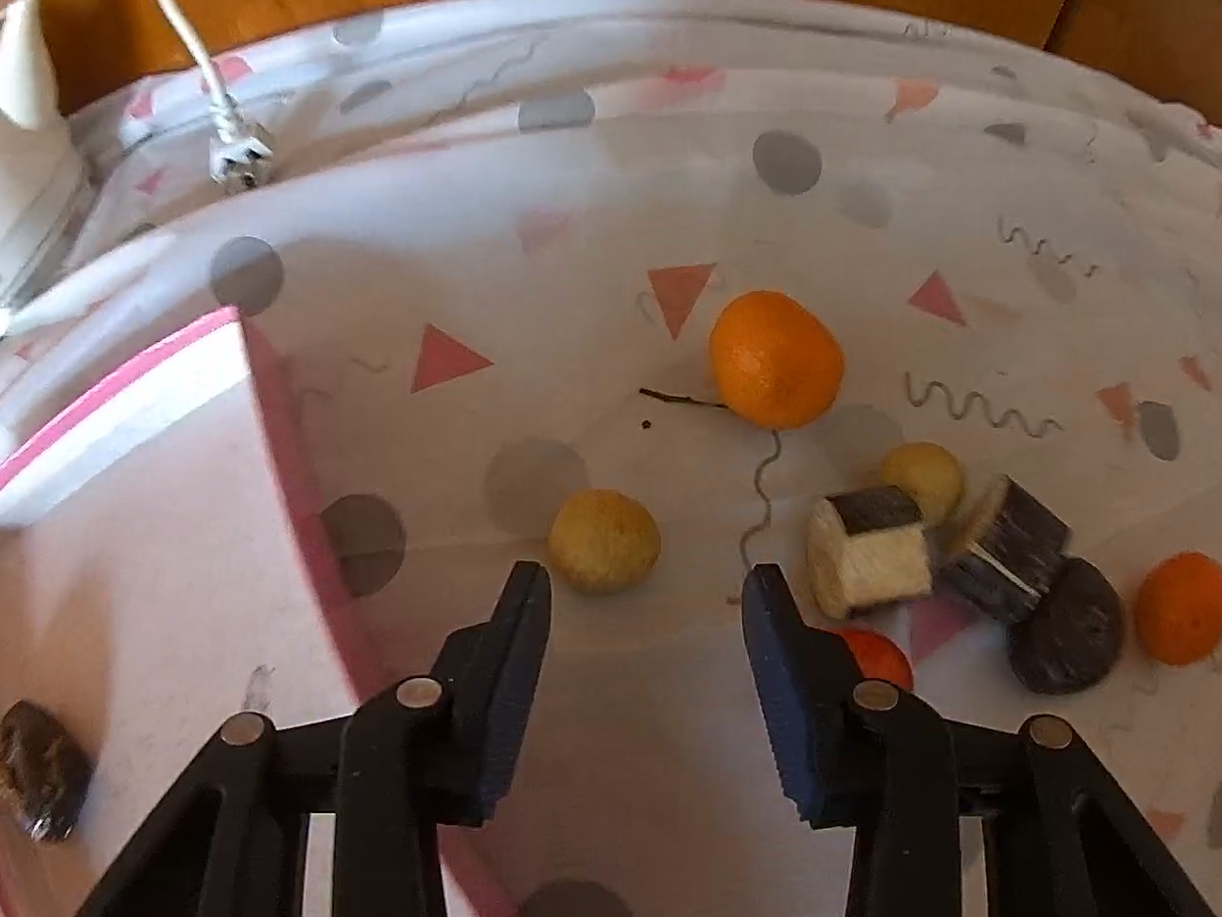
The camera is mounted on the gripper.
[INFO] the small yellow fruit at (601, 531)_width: 0.027 metres
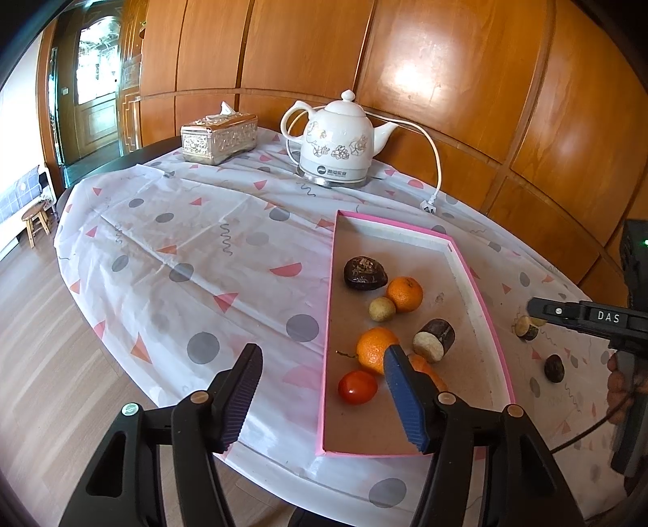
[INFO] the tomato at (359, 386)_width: 0.029 metres
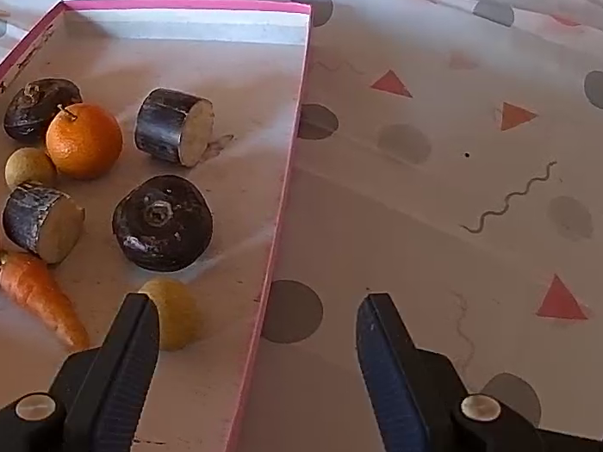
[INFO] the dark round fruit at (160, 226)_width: 0.042 metres
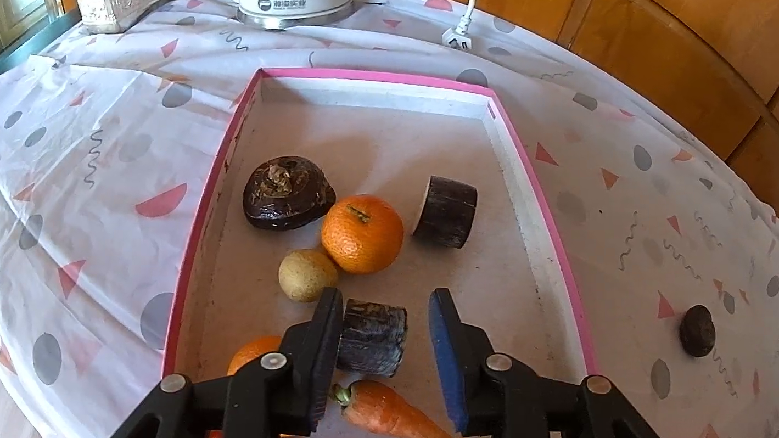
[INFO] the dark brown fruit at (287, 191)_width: 0.047 metres
